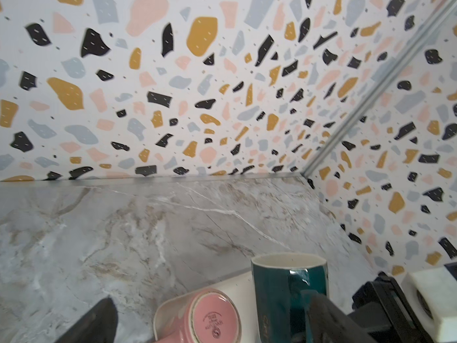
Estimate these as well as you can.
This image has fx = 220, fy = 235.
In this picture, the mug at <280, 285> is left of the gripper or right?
Right for the mug at <280, 285>.
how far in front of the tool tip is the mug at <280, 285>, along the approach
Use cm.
The mug at <280, 285>: 9.6cm.
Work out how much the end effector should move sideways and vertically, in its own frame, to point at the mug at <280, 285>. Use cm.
Move the gripper 7.0cm to the right and 9.9cm down.
